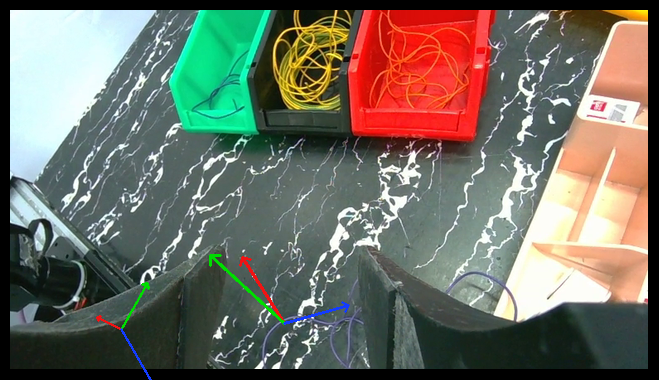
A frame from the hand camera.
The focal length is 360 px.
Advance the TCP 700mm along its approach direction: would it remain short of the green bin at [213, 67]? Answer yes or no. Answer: no
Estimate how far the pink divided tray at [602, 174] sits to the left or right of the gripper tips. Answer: Should be 217mm right.
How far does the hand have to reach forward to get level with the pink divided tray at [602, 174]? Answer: 95mm along the approach axis.
